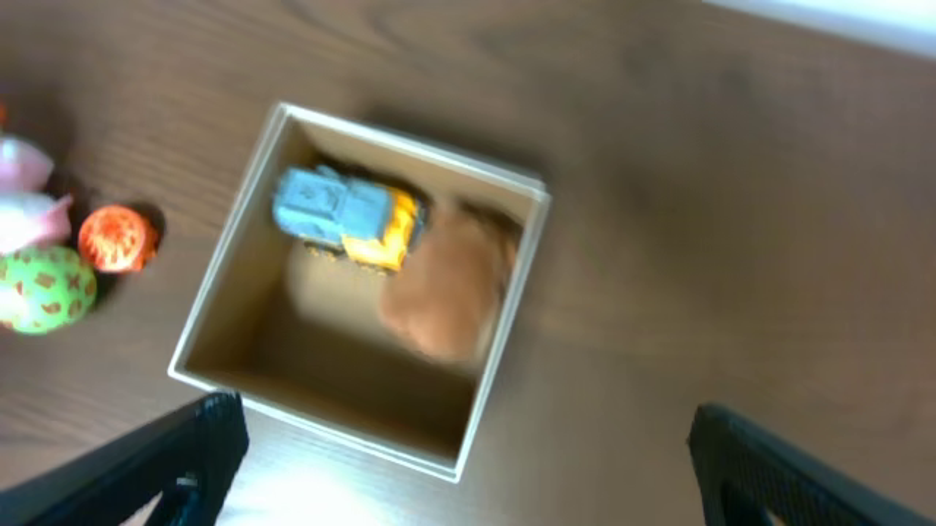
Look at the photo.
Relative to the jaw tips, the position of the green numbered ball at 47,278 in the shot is higher.
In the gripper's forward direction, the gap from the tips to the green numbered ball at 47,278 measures 23.3 centimetres.
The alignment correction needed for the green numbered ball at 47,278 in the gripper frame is 30.5 centimetres left and 8.3 centimetres down.
